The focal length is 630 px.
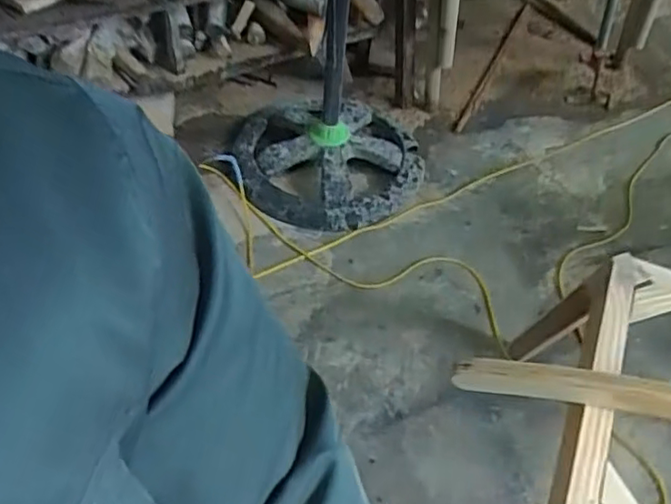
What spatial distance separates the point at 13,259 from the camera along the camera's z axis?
6.31 inches

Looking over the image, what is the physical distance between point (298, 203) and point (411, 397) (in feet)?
1.672

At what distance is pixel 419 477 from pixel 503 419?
186mm

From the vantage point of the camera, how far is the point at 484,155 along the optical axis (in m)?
1.683

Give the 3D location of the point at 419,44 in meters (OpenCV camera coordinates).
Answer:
(0.260, -0.643, 1.940)

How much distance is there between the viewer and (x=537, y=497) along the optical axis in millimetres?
1071

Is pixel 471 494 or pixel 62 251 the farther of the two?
pixel 471 494

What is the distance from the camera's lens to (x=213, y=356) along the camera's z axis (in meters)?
0.257

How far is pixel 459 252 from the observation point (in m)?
1.382

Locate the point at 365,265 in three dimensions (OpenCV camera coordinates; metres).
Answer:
(0.067, 0.030, 1.417)

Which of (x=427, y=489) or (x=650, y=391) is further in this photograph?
(x=427, y=489)

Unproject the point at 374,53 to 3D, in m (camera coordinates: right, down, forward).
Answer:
(0.101, -0.522, 1.647)

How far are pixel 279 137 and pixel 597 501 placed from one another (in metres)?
1.113

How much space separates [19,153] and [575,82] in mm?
1984

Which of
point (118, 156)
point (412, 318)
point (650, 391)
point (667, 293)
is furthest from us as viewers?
point (412, 318)

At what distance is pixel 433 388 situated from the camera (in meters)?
1.190

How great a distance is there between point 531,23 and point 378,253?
117.7cm

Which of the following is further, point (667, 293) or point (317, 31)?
point (317, 31)

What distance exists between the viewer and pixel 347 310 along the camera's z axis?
1288 millimetres

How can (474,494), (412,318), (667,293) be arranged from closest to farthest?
(667,293)
(474,494)
(412,318)

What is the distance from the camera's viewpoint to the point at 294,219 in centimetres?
142.3

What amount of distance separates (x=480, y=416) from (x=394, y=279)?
1.156ft

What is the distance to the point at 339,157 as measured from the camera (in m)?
1.437
